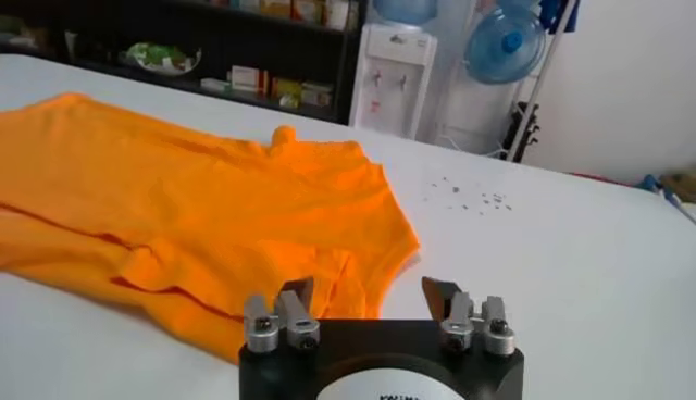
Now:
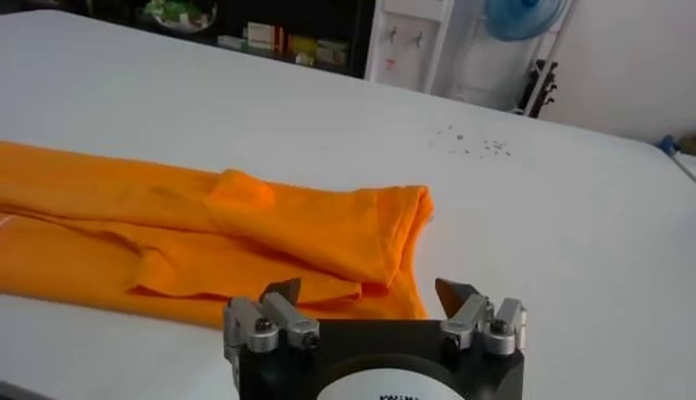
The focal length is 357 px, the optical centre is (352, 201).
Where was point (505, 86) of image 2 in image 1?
[488, 127]
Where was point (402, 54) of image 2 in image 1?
[387, 97]
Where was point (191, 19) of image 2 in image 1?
[175, 62]
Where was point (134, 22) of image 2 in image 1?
[116, 65]
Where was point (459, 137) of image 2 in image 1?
[455, 190]
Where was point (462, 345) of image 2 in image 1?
on the gripper
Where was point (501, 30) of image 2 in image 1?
[483, 73]
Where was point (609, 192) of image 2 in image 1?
[623, 251]
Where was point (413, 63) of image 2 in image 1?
[398, 106]
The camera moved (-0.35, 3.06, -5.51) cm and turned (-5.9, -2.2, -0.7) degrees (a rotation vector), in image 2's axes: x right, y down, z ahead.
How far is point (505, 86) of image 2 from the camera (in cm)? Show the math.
Match in image 1: (488, 127)
Lens distortion: small
Without the rotation = (488, 127) rotated by (5.9, 2.2, 0.7) degrees = (509, 88)
Parallax in x = 509 - 505 = 4 px, too small to triangulate
Estimated depth ~ 182.5 cm
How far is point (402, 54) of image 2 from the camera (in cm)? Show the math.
Match in image 1: (387, 97)
Lens distortion: small
Without the rotation = (387, 97) rotated by (5.9, 2.2, 0.7) degrees = (404, 56)
Parallax in x = 404 - 402 = 2 px, too small to triangulate
Estimated depth ~ 151.3 cm
